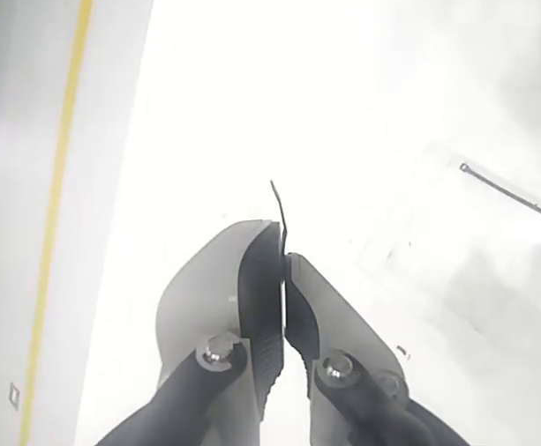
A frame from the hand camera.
**Question:** Need to know how much deeper the spot at (101,174) is than the spot at (422,234). (in m) Leave out the unit.
**Answer:** 1.51

**Question:** Please tell me the depth of the spot at (25,17) as seen from the camera. (in m) Leave out the unit.
**Answer:** 2.27

**Question:** Is the spot at (92,16) nearer to the point the photo was taken from than the spot at (220,212)? Answer yes or no.
**Answer:** No

